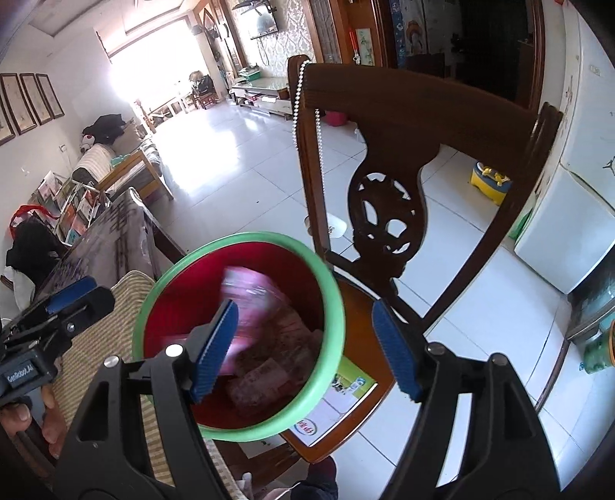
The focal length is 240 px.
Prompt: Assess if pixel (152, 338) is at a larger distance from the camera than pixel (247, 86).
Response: no

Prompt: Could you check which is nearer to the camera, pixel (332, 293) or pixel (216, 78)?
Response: Pixel (332, 293) is closer.

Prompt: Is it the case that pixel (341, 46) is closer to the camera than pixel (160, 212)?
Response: yes

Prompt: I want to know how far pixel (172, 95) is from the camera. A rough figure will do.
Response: About 3.8 metres from the camera.

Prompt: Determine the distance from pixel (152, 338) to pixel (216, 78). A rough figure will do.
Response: 5.1 metres or so.

